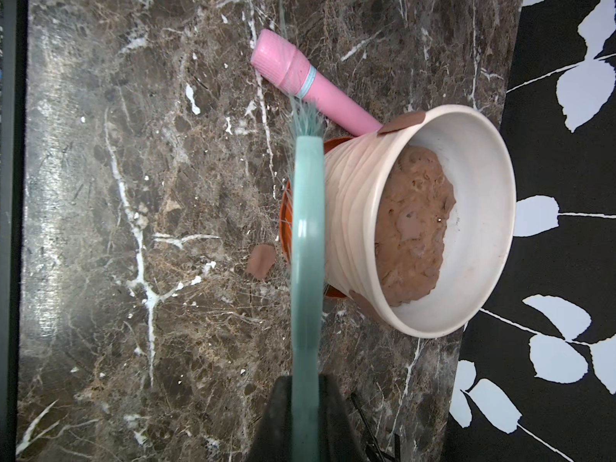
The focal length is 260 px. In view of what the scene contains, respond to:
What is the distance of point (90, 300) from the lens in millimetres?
268

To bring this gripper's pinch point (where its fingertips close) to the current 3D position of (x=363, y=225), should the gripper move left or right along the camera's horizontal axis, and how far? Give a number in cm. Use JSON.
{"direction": "right", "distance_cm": 4.5}

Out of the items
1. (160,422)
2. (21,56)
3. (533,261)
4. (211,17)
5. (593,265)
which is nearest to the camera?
(21,56)

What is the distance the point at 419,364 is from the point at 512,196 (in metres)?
0.367

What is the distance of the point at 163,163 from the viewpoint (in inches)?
11.23

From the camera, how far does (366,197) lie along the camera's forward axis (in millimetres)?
206

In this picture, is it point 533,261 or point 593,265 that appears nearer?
point 593,265

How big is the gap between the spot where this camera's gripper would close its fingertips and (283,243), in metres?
0.248

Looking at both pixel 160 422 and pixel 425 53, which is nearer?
pixel 160 422

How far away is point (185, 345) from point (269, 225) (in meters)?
0.175

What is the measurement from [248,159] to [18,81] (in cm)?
21.4

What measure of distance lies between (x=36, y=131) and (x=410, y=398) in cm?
66.7

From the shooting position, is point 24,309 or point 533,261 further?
point 533,261

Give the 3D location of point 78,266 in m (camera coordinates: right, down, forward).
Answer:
(-0.237, 0.034, 0.261)

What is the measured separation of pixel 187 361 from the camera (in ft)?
1.045

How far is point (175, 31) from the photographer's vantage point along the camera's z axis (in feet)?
0.910

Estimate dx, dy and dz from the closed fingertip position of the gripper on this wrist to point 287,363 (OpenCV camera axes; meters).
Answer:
(-0.030, 0.132, 0.288)

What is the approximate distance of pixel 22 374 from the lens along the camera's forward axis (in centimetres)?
24.9

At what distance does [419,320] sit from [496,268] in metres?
0.106

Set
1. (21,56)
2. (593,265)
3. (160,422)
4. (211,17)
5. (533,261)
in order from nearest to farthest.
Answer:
(21,56) < (211,17) < (160,422) < (593,265) < (533,261)

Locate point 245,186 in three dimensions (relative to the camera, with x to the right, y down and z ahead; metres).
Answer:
(-0.079, -0.052, 0.328)

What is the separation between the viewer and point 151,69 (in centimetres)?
27.2

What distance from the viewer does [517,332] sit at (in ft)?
1.666

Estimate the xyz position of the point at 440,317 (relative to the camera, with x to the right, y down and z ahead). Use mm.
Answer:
(143, 88, 280)

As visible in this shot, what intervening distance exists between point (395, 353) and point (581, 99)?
20.53 inches

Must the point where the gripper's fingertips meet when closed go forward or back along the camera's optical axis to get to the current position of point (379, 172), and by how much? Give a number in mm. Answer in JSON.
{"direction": "forward", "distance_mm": 108}

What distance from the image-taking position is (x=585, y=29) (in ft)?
1.520
